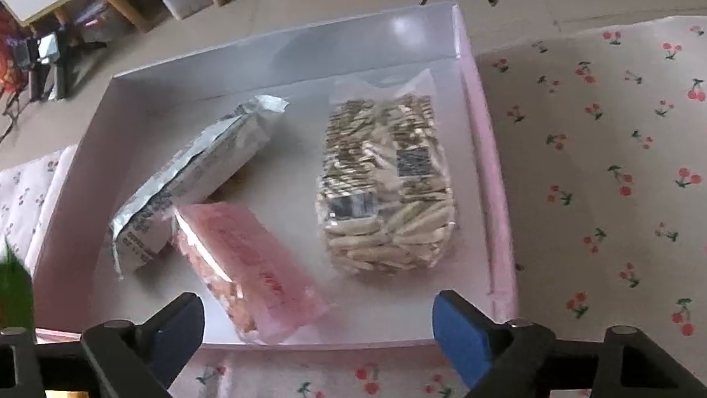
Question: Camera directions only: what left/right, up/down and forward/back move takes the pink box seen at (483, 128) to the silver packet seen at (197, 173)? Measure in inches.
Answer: left 5.8 / down 0.8 / forward 1.9

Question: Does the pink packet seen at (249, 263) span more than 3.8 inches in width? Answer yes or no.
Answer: no

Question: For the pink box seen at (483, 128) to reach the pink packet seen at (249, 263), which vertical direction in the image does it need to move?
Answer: down

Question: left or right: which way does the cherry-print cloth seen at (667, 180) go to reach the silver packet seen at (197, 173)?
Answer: left

